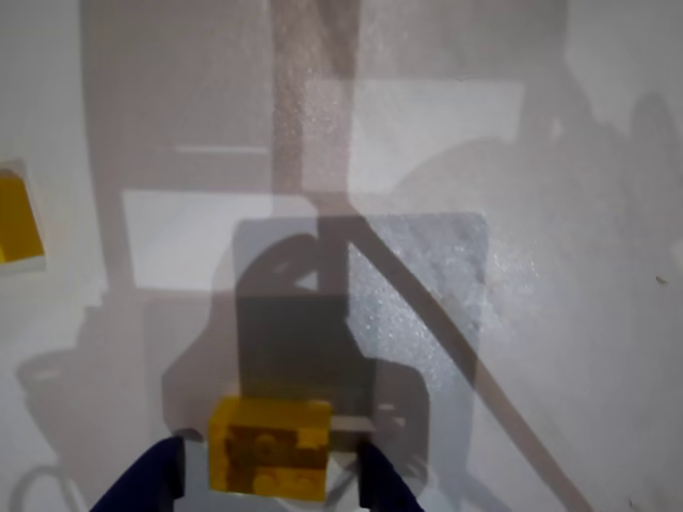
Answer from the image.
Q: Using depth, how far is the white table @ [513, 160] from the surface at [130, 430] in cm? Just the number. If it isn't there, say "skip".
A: 10.9
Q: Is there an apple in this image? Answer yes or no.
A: No
